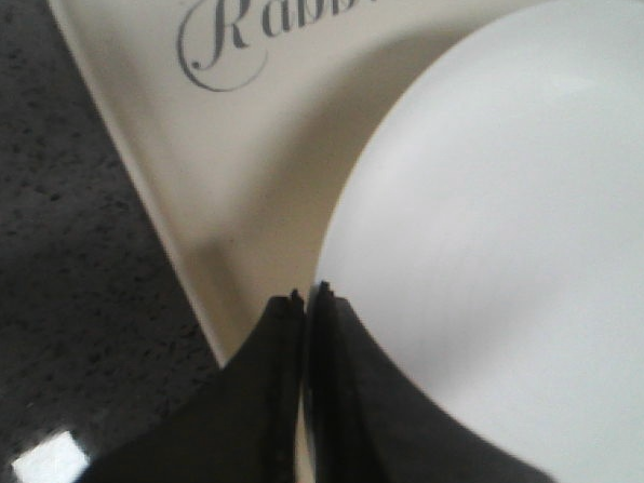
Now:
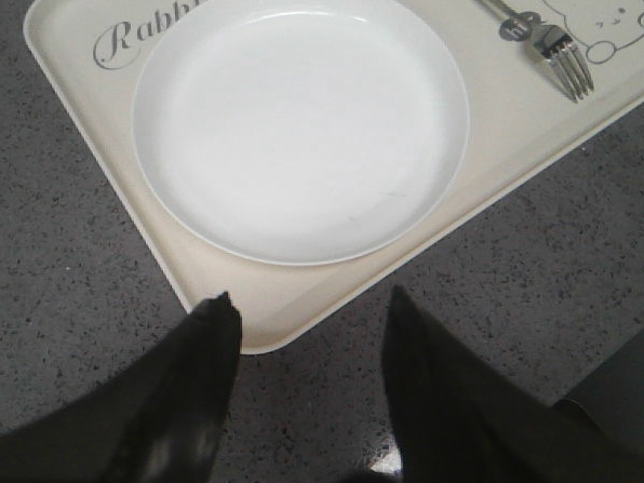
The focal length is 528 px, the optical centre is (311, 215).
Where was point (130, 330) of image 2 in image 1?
out of view
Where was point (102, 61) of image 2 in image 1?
[194, 66]
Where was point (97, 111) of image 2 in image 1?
[185, 180]
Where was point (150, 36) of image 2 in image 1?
[286, 30]
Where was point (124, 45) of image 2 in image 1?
[238, 41]
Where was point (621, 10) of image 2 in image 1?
out of view
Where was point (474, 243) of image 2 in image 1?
out of view
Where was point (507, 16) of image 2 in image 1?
out of view
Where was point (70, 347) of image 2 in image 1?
out of view
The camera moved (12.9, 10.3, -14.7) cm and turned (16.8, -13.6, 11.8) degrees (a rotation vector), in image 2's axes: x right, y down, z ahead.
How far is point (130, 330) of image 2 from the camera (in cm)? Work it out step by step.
In image 1: out of view, so can't triangulate
Depth by eye ≈ 26.5 cm
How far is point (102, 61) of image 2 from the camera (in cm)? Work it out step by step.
In image 1: (194, 66)
Lens distortion: small
With the camera's turn undone = (194, 66) rotated by (-16.8, 13.6, -11.8) degrees = (312, 239)
Shift in x = 312 - 102 = 210 px
Pixels from centre = 312 - 311 = 1 px
Depth = (focal length · move right - pixels from centre · move ahead) / shift = (528 · 12.9 - 1 · (-14.7)) / 210 = (6811.2 - (-14.7)) / 210 = 6825.9 / 210 = 32.5 cm
